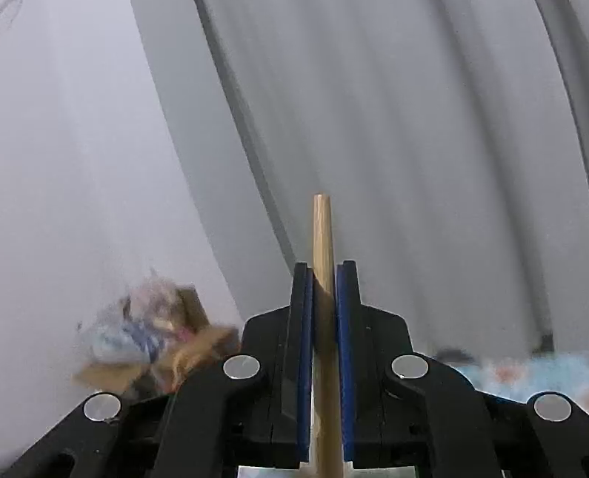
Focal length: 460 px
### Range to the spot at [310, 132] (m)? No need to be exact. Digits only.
1.31

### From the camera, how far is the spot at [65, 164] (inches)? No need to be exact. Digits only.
65

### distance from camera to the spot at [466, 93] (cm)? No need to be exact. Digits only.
100

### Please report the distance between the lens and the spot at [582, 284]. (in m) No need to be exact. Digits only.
0.92

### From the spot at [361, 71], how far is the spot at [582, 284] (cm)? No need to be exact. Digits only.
79

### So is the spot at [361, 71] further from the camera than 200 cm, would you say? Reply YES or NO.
NO.

